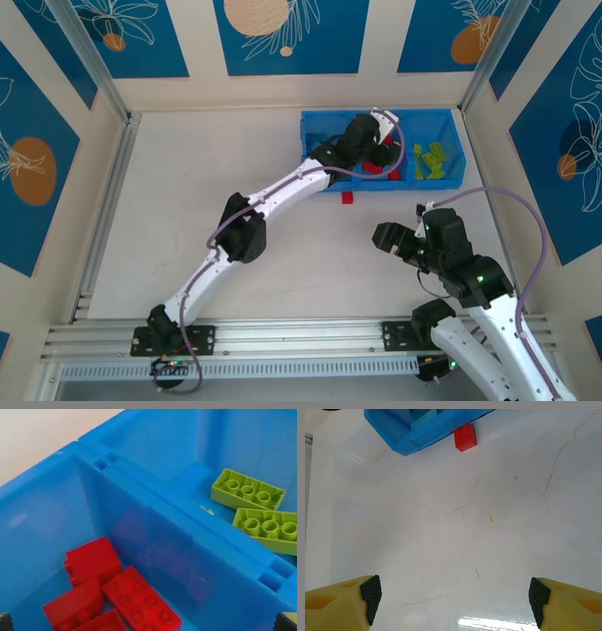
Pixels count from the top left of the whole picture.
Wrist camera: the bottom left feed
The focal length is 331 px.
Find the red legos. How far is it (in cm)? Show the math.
Location: (143, 608)
Endpoints: (126, 621), (158, 594)
Size in the image = √((158 - 126)² + (621 - 594)²) = 42 px
Actual size ≈ 3.2 cm
Depth = focal length · actual size / size in the image = 331 · 3.2 / 42 = 25.2 cm
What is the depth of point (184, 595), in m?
0.246
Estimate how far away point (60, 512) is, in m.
0.263
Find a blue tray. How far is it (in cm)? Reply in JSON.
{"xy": [143, 534], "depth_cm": 23.6}
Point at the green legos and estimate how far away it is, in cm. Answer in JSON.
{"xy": [269, 521], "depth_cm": 28.7}
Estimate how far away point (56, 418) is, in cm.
41.5
